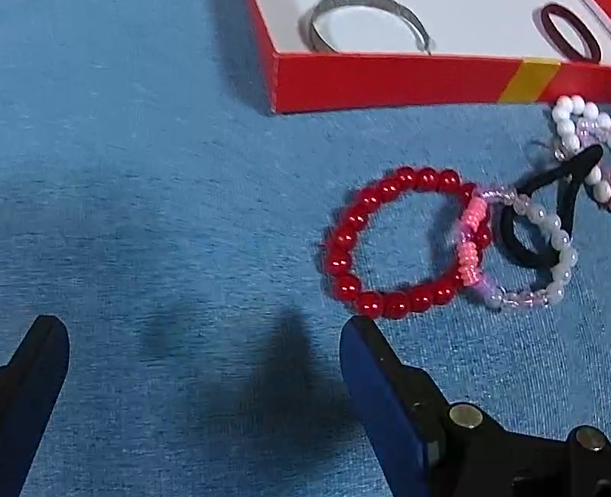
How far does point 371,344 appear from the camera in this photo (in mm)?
107

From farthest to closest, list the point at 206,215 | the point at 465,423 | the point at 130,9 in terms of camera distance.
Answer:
the point at 130,9 > the point at 206,215 > the point at 465,423

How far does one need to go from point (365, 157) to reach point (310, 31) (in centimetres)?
7.7

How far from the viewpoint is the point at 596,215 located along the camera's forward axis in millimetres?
187

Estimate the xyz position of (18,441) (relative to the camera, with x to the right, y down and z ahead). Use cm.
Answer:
(-5.2, 3.9, 7.2)

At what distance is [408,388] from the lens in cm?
9.2

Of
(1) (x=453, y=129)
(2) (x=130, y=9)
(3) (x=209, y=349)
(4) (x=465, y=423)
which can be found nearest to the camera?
(4) (x=465, y=423)

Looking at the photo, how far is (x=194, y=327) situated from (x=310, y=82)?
0.10 metres

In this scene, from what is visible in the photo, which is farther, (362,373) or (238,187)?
(238,187)

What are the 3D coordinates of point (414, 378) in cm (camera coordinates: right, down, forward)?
(2.4, 2.7, 9.5)

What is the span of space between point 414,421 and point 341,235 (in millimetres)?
90

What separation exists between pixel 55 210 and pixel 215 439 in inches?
4.08

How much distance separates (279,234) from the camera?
166 millimetres

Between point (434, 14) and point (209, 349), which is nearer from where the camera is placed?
point (209, 349)

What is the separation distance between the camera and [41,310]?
0.14 metres

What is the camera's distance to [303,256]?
16.4 cm

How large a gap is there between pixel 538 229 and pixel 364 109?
3.60 inches

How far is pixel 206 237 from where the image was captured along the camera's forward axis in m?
0.16

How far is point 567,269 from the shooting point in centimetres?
16.1

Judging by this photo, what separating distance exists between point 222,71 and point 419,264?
0.12 metres

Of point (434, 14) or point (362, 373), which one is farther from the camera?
point (434, 14)

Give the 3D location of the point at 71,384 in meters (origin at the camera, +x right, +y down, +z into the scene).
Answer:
(-0.073, 0.046, 0.134)

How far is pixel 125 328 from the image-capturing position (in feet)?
0.47
